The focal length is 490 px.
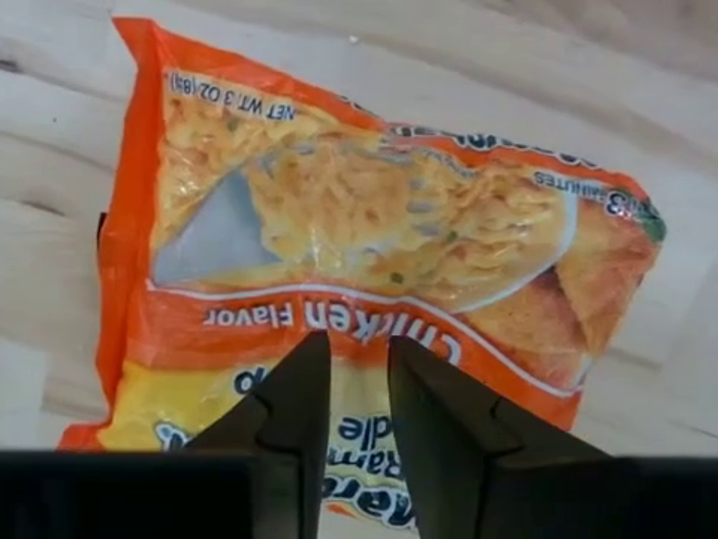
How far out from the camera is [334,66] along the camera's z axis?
13.0cm

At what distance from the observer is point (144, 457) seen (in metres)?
0.034

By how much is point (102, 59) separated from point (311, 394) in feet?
0.364

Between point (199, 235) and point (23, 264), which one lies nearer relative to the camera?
point (199, 235)

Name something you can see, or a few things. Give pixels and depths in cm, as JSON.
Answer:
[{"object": "orange ramen pack", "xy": [359, 285], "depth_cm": 10.9}]

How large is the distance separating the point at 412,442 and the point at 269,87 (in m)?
0.082

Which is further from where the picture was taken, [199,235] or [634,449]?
[634,449]

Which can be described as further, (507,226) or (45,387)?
(45,387)

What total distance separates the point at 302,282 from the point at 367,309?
16 mm

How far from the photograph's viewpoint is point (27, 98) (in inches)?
4.97

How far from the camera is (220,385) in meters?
0.107

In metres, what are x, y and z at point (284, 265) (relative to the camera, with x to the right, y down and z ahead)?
(-0.017, -0.001, 0.107)

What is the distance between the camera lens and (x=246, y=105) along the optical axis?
108mm

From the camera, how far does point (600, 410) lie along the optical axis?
0.160 metres

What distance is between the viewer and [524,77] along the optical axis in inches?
5.30

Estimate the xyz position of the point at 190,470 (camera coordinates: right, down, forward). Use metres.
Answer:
(-0.012, 0.014, 0.034)

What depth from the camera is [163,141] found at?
0.346ft
